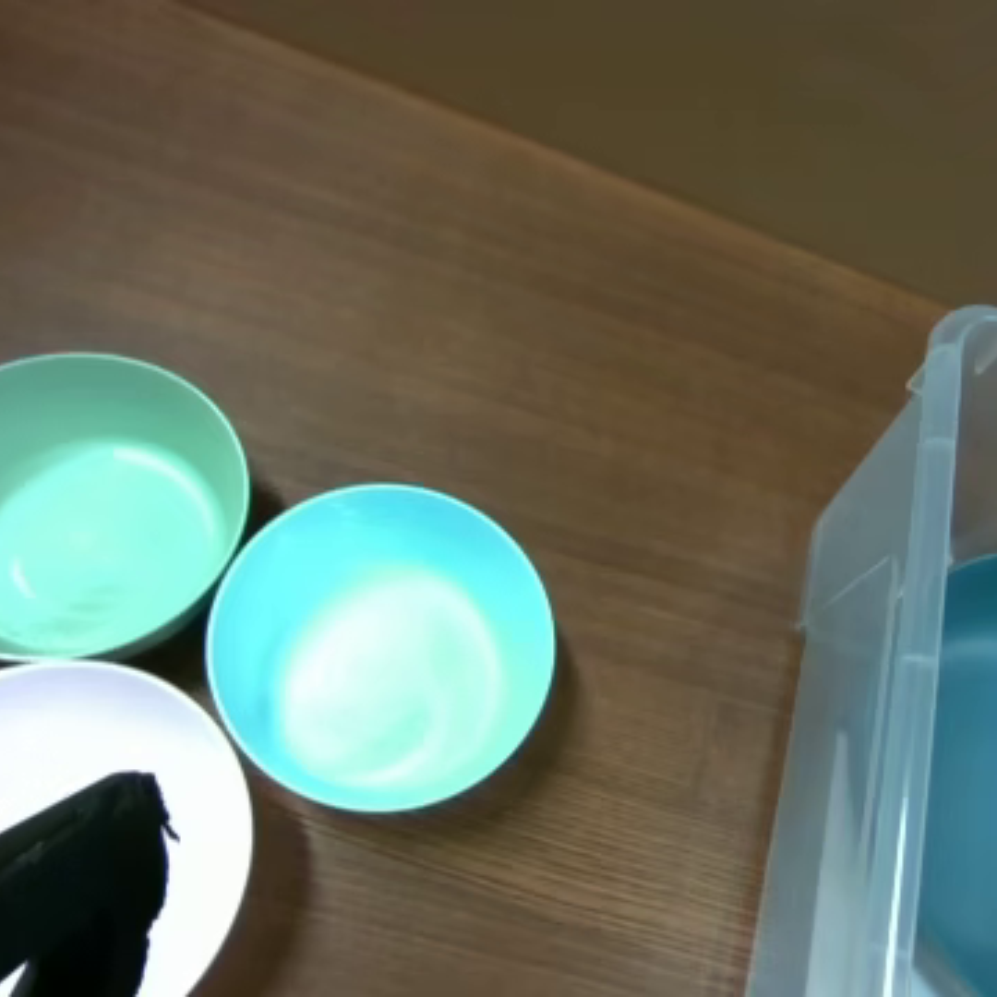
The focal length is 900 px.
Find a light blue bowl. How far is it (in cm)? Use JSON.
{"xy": [383, 641], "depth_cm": 36.2}
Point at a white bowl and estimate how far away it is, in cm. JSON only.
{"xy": [51, 724], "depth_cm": 29.9}
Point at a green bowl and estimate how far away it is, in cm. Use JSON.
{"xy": [56, 502], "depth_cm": 35.5}
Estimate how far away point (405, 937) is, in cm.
31.8
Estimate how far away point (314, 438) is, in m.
0.399
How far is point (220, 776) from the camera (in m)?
0.291
